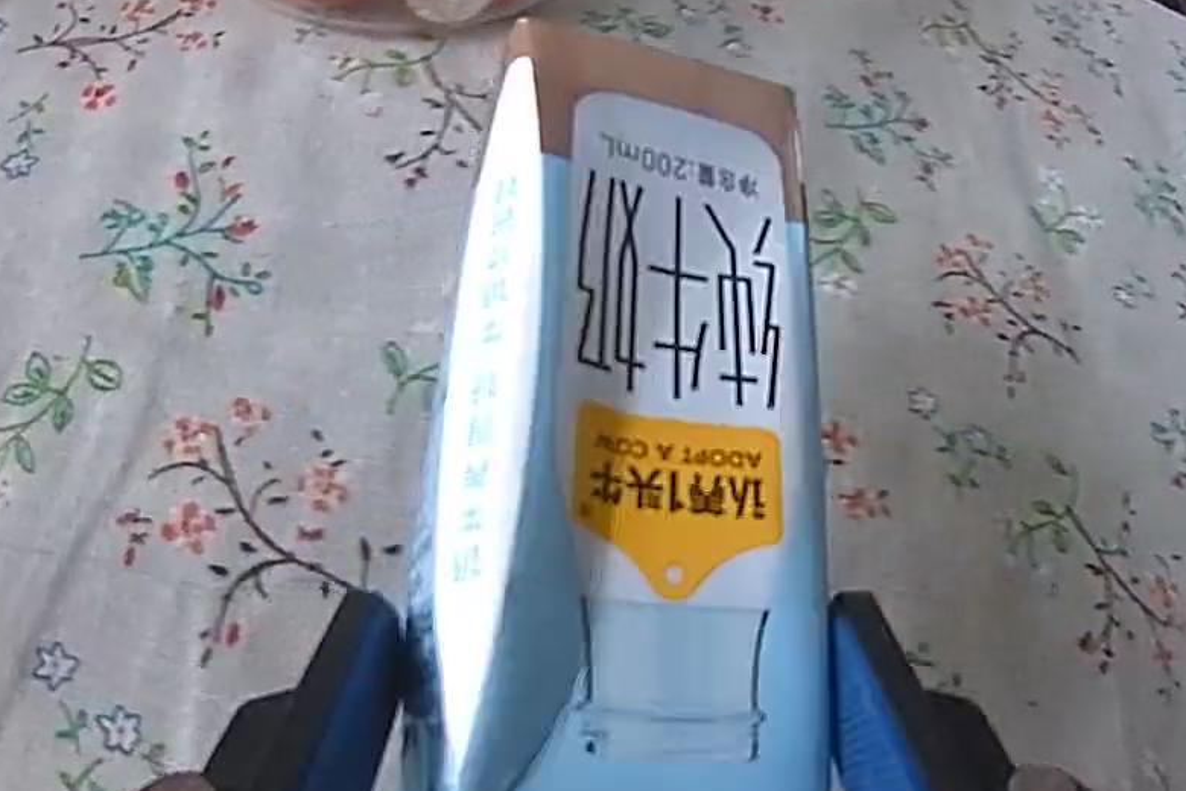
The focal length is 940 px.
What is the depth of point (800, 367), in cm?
12.7
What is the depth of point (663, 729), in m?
0.098
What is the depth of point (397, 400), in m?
0.195
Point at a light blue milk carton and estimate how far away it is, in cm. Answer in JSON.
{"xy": [618, 562], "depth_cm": 10.5}
